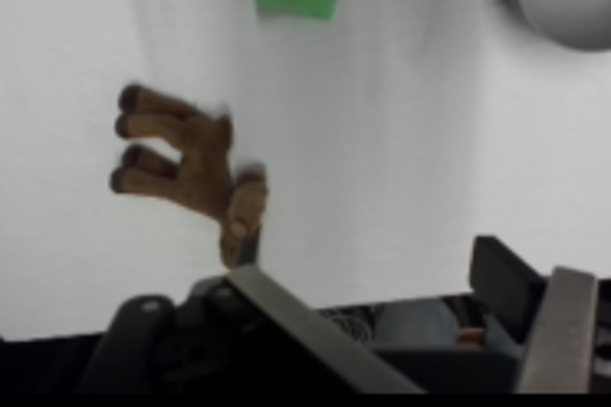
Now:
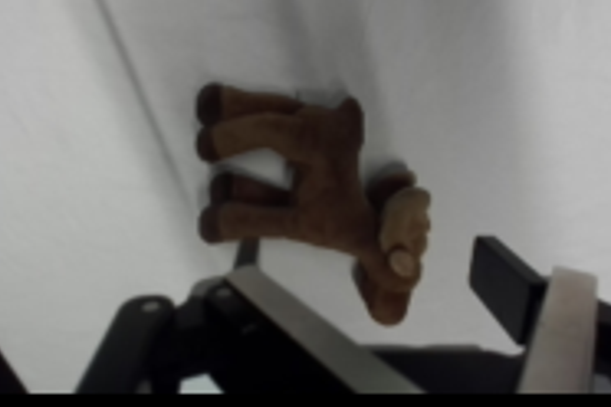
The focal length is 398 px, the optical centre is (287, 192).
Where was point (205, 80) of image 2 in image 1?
[130, 80]
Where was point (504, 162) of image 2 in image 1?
[330, 177]
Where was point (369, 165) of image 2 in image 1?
[238, 161]
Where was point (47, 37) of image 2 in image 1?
[19, 26]
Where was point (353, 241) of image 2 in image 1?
[211, 209]
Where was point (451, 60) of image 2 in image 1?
[301, 103]
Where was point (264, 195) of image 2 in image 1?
[160, 167]
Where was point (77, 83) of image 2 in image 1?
[36, 62]
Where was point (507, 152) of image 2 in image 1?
[332, 171]
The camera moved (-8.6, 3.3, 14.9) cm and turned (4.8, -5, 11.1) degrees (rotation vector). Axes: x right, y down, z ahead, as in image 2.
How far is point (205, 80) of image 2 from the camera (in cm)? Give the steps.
Match in image 1: (130, 80)
Lens distortion: small
With the camera's turn undone = (130, 80) rotated by (-4.8, 5, -11.1) degrees = (157, 145)
Parallax in y = 145 - 80 = 65 px
Pixels from centre = 145 - 192 = -47 px
Depth = (focal length × move down - pixels from centre × move ahead) / parallax = (398 × 3.3 - (-47) × 14.9) / 65 = (1313.4 - (-700.3)) / 65 = 2013.7 / 65 = 31.0 cm
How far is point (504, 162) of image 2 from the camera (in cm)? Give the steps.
Match in image 1: (330, 177)
Lens distortion: small
With the camera's turn undone = (330, 177) rotated by (-4.8, 5, -11.1) degrees = (365, 199)
Parallax in x = 365 - 504 = -139 px
Pixels from centre = 365 - 287 = 78 px
Depth = (focal length × move right - pixels from centre × move ahead) / parallax = (398 × (-8.6) - 78 × 14.9) / (-139) = (-3422.8 - 1162.2) / (-139) = -4585 / (-139) = 33.0 cm
